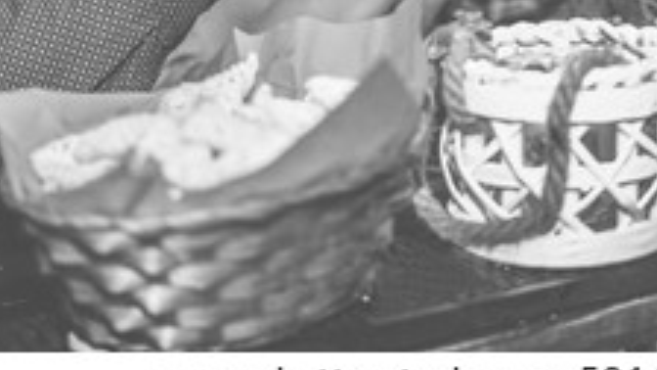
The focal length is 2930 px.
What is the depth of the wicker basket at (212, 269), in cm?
141.8
